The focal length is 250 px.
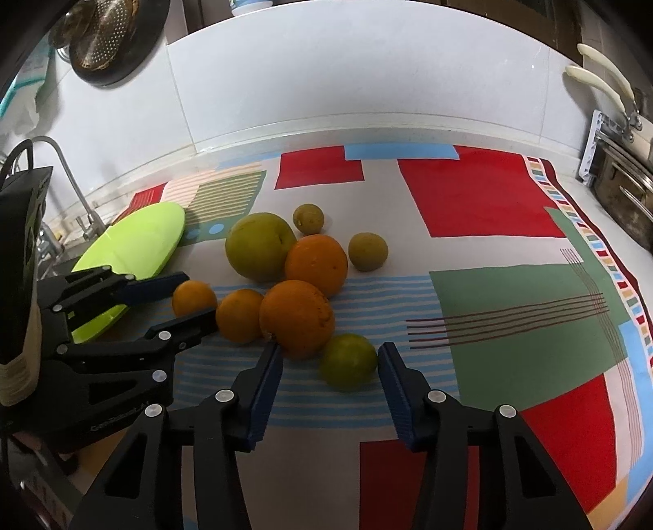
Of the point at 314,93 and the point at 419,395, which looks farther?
the point at 314,93

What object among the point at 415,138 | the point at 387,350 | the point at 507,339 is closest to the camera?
the point at 387,350

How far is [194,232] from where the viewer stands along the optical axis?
242 millimetres

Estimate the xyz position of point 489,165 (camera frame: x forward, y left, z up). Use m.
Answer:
(0.268, -0.219, 0.158)

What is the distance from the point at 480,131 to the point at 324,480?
0.446 m

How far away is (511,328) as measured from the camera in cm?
13.4

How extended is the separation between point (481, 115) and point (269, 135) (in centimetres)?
32.9

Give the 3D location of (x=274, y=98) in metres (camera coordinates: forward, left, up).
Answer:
(0.278, 0.078, 0.254)

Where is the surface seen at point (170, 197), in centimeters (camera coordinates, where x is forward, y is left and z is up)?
(31.4, 24.4, 12.6)

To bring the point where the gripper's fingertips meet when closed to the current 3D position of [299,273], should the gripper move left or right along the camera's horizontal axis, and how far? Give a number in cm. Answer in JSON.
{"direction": "left", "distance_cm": 1.9}

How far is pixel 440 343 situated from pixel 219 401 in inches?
4.79

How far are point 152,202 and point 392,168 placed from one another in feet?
1.199

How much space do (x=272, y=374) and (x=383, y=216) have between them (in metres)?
0.175

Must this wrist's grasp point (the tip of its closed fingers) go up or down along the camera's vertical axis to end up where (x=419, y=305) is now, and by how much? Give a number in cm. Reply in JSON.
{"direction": "up", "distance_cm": 2.0}

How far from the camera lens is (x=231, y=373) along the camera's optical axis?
0.136 metres

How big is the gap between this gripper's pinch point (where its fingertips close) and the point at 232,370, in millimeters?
64

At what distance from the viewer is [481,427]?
0.060 meters

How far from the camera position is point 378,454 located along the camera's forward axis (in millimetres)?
101

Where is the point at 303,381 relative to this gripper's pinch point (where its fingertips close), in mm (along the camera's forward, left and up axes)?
(2, 16, -19)

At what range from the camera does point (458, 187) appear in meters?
0.244

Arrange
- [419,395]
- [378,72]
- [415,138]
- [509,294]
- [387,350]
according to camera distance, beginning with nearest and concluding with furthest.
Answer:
[419,395] → [387,350] → [509,294] → [378,72] → [415,138]

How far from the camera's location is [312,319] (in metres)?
0.124

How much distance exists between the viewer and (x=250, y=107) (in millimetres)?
285

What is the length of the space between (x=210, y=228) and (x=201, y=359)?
0.497 feet

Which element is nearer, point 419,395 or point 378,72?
point 419,395

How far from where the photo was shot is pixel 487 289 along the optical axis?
6.18 inches

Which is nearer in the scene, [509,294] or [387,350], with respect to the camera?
[387,350]
